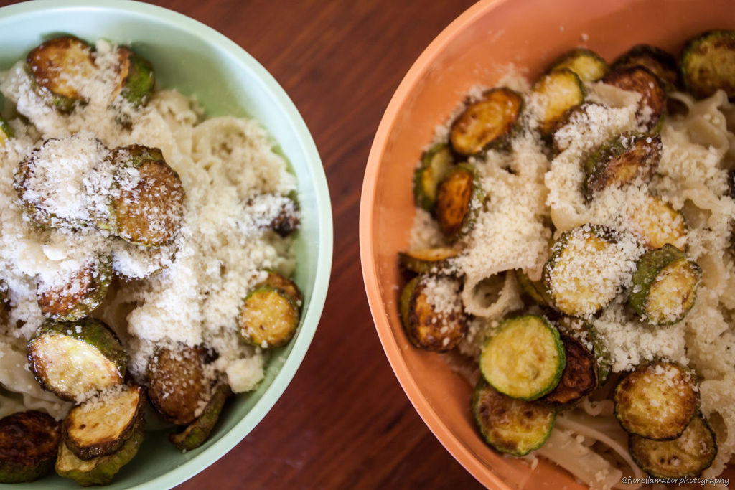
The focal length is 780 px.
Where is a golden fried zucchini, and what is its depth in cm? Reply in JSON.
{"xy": [77, 359], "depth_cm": 26.1}
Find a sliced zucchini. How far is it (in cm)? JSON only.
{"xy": [146, 196], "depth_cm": 26.1}
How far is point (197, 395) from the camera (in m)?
0.273
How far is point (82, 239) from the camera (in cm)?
26.8
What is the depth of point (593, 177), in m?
0.277
